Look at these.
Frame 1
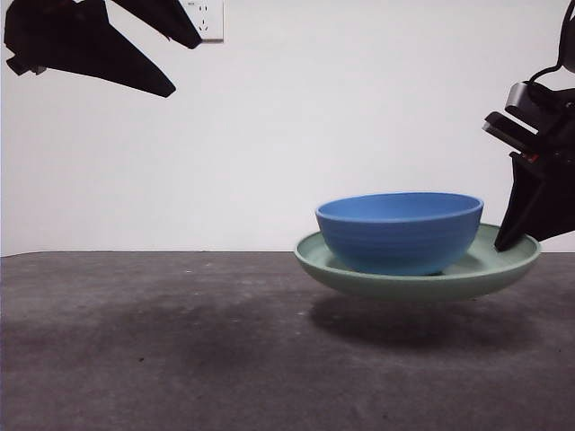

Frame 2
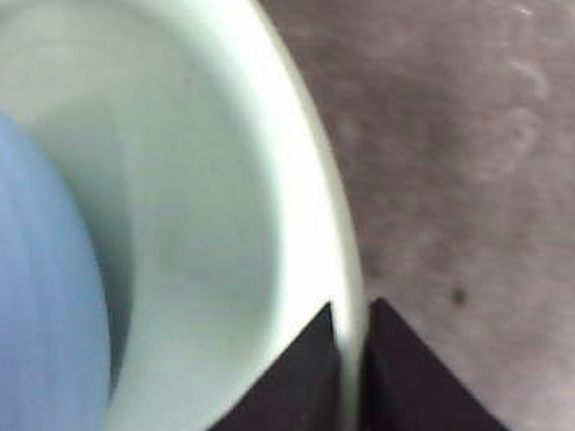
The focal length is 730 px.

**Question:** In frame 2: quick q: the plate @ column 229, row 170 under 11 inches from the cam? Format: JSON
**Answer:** {"estimate": true}

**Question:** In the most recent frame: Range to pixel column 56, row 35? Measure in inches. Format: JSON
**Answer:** {"estimate_in": 7.0}

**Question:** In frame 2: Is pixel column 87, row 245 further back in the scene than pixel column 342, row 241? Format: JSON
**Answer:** {"estimate": true}

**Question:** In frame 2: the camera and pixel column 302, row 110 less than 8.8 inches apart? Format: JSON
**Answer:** {"estimate": true}

